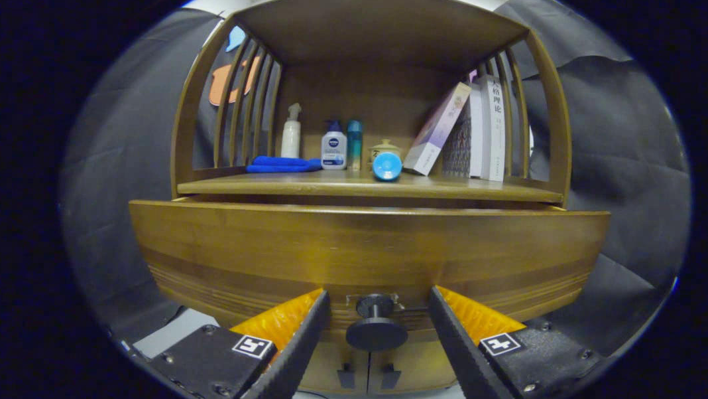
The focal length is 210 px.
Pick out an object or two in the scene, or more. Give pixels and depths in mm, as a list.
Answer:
- knob (376, 327): 106 mm
- drawer (366, 250): 139 mm

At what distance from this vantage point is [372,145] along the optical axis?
0.551 meters

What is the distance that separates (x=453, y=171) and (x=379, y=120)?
0.825ft

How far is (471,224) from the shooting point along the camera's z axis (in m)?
0.131

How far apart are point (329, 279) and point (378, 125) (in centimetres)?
50.0

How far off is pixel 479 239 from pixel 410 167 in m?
0.279

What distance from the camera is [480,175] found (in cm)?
37.1

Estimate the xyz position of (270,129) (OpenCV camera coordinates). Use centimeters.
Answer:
(-23.3, -21.8, 52.7)

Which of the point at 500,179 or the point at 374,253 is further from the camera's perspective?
the point at 500,179

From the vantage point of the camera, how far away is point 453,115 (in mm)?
340

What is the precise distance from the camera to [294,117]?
51.4cm

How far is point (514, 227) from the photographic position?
12.9 cm

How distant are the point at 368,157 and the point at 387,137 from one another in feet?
0.267

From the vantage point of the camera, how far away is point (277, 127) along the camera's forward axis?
0.549 metres

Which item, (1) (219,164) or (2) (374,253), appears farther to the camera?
(1) (219,164)

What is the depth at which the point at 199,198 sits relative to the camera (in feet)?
0.715

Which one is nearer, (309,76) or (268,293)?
(268,293)

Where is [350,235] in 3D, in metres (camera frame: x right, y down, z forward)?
(-0.003, 0.027, 0.138)
